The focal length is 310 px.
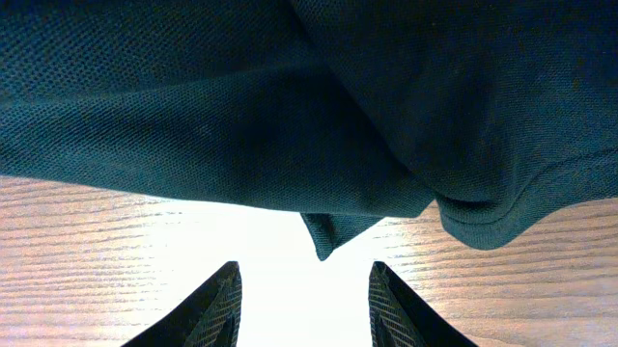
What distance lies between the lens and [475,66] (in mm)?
106

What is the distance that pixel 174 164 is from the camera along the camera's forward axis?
9.9 centimetres

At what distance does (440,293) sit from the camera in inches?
6.00

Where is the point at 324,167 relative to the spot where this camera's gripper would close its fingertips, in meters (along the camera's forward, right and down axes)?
(0.017, 0.007, -0.037)

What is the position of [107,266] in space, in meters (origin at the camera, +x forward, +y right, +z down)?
(0.153, -0.098, 0.047)

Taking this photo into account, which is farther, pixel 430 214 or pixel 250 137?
pixel 430 214

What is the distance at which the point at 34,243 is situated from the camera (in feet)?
0.496

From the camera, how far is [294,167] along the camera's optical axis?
0.110 m

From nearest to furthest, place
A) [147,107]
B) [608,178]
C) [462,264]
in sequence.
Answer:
[147,107]
[608,178]
[462,264]

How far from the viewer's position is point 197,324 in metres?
0.062

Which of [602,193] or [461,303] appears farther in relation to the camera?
[461,303]

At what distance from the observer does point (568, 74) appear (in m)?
0.105

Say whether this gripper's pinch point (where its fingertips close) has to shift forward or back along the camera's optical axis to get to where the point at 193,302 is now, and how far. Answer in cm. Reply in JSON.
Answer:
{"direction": "back", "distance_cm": 2.4}

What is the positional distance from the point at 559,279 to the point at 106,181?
0.198 metres

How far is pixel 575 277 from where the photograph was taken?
0.148 metres

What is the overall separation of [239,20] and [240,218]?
0.292ft

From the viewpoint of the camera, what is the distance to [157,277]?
6.07 inches

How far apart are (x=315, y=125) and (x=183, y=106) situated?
43 millimetres

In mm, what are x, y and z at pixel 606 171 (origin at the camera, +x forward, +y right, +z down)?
(120, 116, 0)

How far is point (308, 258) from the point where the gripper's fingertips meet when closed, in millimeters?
55

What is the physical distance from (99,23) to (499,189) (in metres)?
0.131

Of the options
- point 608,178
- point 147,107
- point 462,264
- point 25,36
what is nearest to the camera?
point 25,36

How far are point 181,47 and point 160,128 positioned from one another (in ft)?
0.092

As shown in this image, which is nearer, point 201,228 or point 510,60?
point 510,60

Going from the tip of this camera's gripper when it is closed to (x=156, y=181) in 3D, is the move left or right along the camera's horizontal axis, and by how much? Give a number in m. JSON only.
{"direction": "left", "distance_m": 0.048}

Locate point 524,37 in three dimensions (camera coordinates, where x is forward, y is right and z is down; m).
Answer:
(0.103, 0.073, -0.045)

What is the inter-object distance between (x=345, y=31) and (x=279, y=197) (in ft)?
0.189
